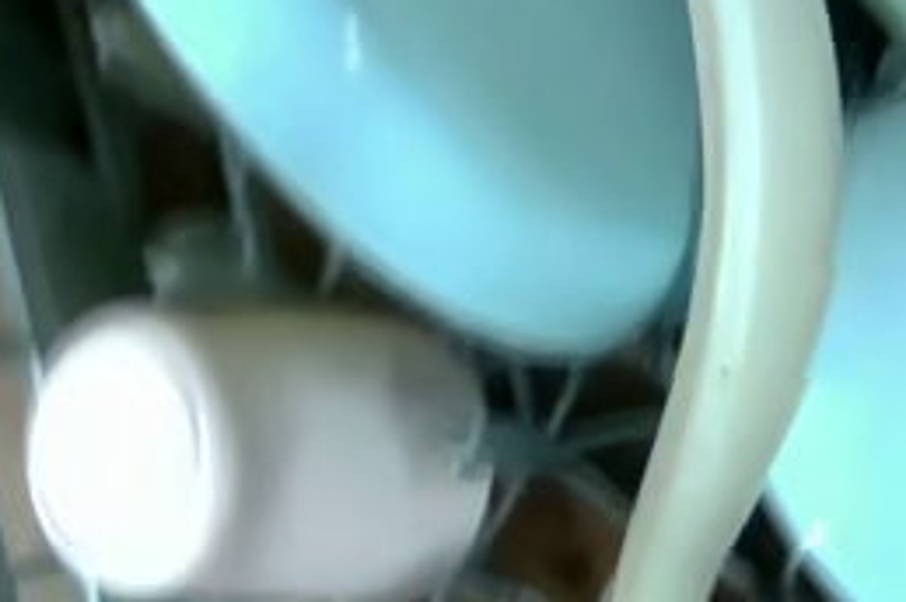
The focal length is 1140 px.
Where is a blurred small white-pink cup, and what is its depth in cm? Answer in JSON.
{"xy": [246, 449], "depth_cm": 21.9}
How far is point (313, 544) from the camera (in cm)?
23.6
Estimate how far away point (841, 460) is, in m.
0.187
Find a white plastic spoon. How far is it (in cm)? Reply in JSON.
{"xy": [718, 418], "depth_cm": 8.0}
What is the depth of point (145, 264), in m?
0.311
